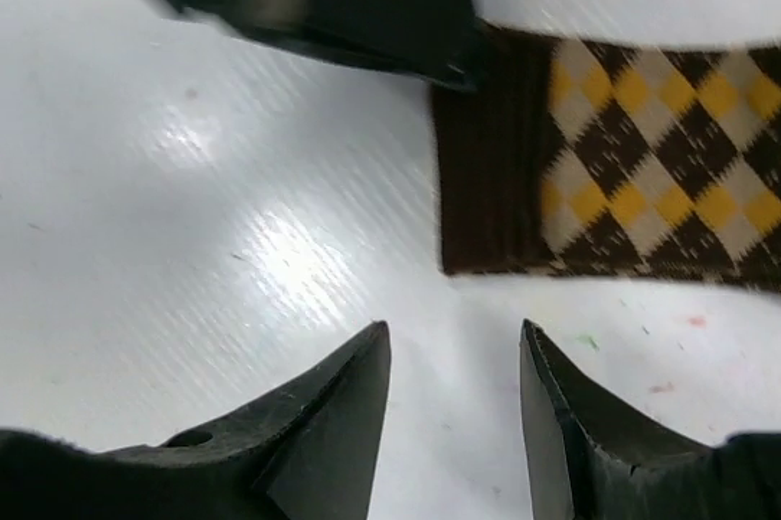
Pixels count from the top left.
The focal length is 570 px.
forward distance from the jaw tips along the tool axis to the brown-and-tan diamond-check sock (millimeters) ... 69
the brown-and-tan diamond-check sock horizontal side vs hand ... right
